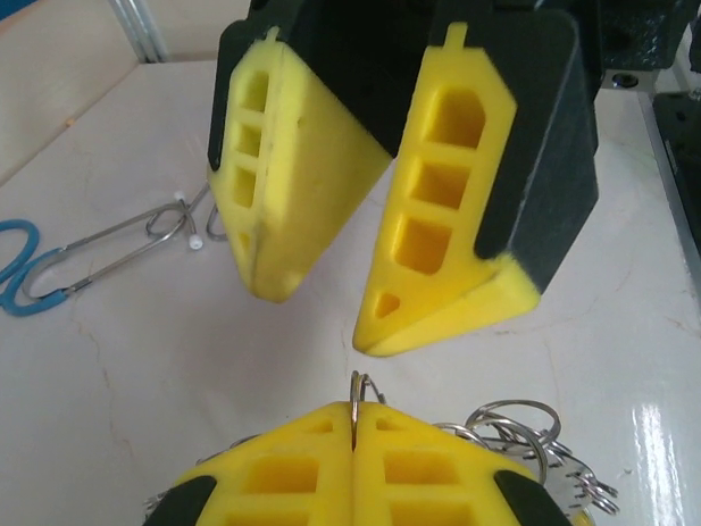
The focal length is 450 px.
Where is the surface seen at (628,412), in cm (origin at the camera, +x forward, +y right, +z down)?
(25.2, 15.8, 8.5)

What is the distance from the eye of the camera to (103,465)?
0.281 m

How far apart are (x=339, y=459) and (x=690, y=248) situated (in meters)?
0.353

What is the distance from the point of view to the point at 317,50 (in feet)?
0.355

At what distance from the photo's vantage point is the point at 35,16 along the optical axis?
1.959 ft

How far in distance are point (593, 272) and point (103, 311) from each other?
1.260 feet

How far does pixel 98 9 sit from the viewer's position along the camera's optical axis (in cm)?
68.8

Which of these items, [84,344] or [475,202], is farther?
[84,344]

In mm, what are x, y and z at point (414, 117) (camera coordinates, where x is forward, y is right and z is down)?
(83, 12, -27)

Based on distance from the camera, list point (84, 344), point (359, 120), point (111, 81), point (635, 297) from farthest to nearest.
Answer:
1. point (111, 81)
2. point (84, 344)
3. point (635, 297)
4. point (359, 120)

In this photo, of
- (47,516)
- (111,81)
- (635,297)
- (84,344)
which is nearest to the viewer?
(47,516)

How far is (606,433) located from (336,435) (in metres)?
0.233

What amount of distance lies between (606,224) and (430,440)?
334 millimetres

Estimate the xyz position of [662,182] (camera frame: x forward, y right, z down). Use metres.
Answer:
(0.366, 0.258, -0.067)

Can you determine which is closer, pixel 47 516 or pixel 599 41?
pixel 599 41

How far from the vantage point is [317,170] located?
4.70 inches

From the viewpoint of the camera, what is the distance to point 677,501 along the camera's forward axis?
0.221 meters

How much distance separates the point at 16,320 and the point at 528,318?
41.4 cm

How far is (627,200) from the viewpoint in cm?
35.8

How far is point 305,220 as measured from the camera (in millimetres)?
121

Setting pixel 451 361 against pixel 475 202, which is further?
pixel 451 361

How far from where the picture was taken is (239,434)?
11.05 inches

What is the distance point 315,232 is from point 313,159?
0.067ft
